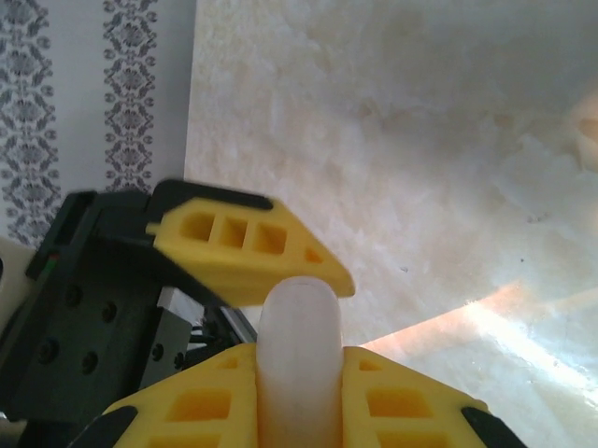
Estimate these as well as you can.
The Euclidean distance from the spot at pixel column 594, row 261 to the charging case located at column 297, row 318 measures 0.14 m.
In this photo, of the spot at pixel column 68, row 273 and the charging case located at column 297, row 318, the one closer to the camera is the charging case located at column 297, row 318.
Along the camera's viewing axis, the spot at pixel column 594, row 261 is 0.15 m out.
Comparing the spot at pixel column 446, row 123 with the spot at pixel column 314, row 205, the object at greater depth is the spot at pixel column 314, row 205.
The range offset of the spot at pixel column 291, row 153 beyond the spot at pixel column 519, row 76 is 0.16 m.
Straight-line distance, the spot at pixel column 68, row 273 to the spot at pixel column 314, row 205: 0.22 m.
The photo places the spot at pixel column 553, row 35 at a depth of 0.16 m.
